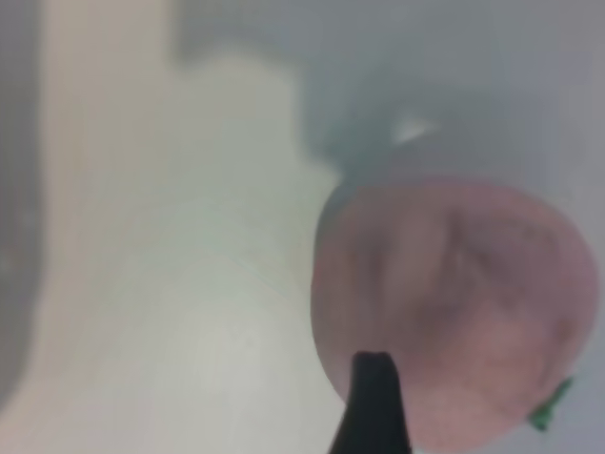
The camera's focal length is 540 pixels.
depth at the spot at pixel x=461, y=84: 8 in.
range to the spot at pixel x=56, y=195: 8 in.
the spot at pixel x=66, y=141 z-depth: 8 in.
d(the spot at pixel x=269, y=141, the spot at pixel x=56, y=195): 3 in.
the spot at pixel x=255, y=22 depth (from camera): 7 in.
